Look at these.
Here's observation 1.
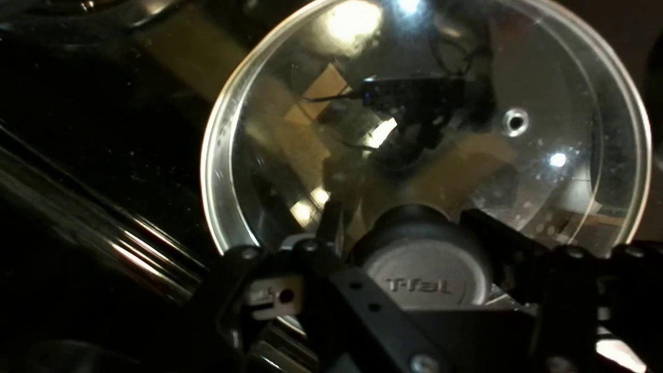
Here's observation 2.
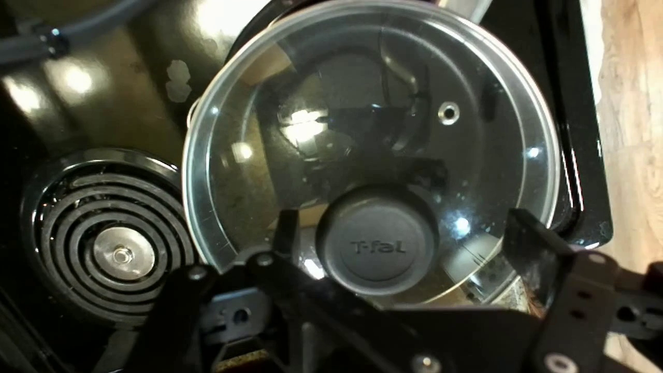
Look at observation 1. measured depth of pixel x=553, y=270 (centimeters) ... 11.0
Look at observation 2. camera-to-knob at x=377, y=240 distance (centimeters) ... 16.3
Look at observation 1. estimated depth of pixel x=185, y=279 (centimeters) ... 24.2
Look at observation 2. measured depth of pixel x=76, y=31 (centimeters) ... 28.5
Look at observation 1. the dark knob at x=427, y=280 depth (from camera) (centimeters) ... 14.6
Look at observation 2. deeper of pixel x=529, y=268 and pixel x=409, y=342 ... pixel x=529, y=268
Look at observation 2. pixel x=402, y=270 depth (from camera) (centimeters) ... 16.6
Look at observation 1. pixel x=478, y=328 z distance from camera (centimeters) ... 9.0
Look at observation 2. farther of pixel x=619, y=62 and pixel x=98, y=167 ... pixel x=619, y=62
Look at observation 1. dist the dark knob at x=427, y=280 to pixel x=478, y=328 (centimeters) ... 5.6
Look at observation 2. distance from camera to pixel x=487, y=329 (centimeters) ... 9.0
